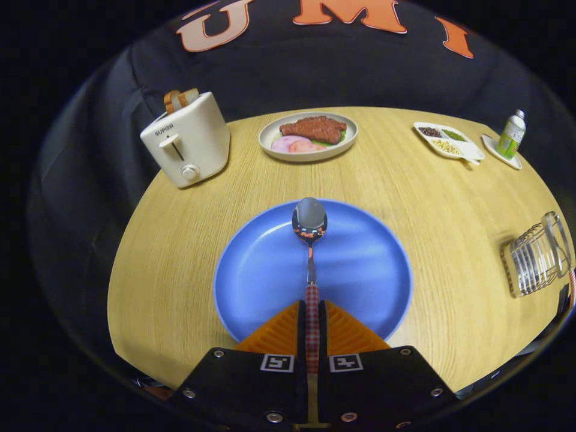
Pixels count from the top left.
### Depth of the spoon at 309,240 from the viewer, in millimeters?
Somewhere near 206 millimeters.

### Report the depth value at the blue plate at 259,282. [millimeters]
It's roughly 214 millimeters from the lens.

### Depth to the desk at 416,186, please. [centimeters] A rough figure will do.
About 26 centimeters from the camera.

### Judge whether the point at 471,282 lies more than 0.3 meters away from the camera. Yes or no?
no

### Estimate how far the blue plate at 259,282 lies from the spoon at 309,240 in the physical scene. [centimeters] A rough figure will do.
8 centimeters or so.

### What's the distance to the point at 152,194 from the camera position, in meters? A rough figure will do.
The depth is 0.40 meters.

